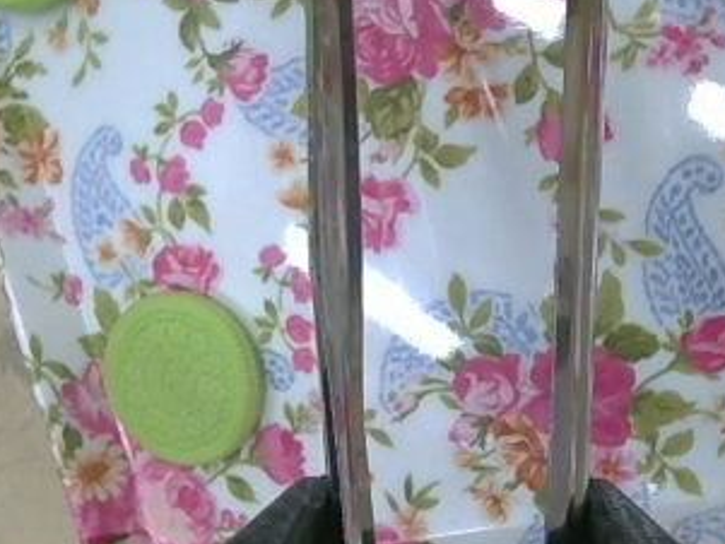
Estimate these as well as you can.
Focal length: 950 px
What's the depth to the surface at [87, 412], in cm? 25.5 centimeters.
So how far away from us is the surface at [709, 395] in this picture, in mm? 194 millimeters.
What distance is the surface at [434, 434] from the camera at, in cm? 22.1 centimeters.
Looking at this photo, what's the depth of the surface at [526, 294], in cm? 20.9 centimeters.
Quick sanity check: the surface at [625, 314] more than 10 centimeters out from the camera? Yep.
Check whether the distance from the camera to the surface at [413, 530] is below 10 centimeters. Nope.
